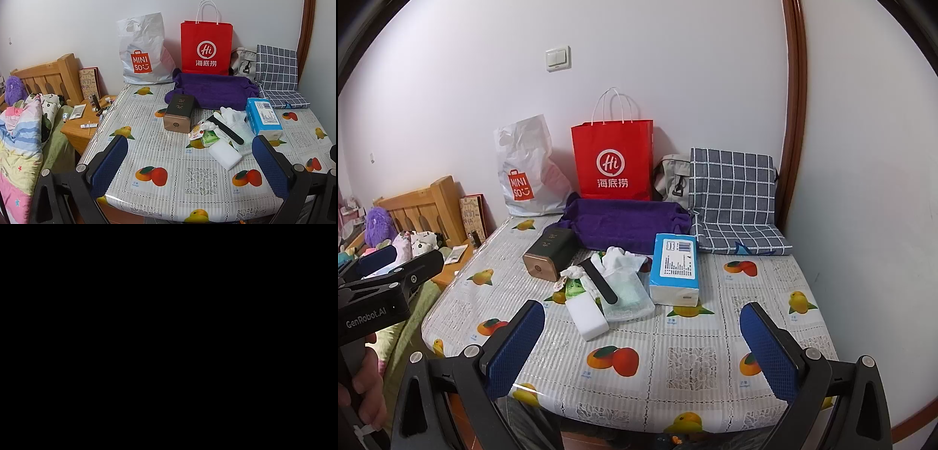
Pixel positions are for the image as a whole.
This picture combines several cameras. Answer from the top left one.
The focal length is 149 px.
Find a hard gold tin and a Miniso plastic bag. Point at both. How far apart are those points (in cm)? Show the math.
Hard gold tin: at (179, 119), depth ~ 42.8 cm
Miniso plastic bag: at (142, 51), depth ~ 56.1 cm
Offset across the image ~ 29.3 cm
Depth offset = 56.1 - 42.8 = 13.3 cm
Distance = sqrt(offset across the image**2 + depth offset**2) = sqrt(29.3**2 + 13.3**2) = 32.2 cm
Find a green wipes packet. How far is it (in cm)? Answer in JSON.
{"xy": [210, 137], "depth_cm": 41.0}
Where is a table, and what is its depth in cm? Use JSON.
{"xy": [169, 167], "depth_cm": 35.2}
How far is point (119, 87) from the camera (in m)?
0.898
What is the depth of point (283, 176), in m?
0.061
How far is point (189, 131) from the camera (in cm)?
45.1
